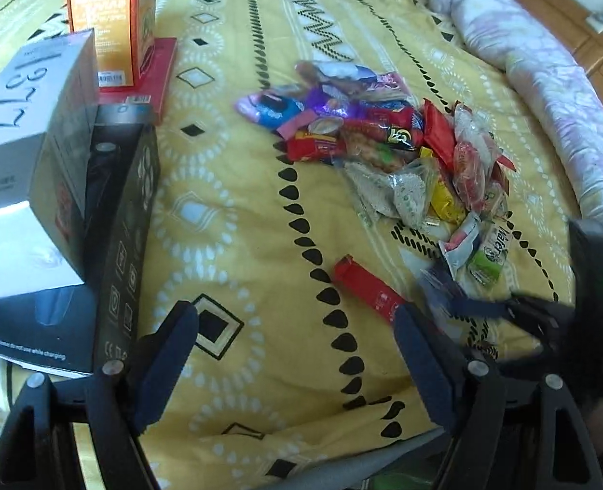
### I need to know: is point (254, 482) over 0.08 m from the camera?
Yes.

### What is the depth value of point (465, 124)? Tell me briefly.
Relative to the camera, point (465, 124) sits at a depth of 0.313 m.

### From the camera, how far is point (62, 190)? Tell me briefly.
In camera coordinates, point (62, 190) has a depth of 0.089 m.

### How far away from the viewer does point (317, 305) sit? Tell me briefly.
The estimated depth of point (317, 305) from the camera is 0.211 m.

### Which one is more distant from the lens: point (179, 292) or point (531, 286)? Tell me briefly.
Measured from the camera, the farther of point (179, 292) and point (531, 286) is point (531, 286).

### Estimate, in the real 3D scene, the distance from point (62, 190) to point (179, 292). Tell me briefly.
As the crow flies, point (62, 190) to point (179, 292) is 0.114 m.

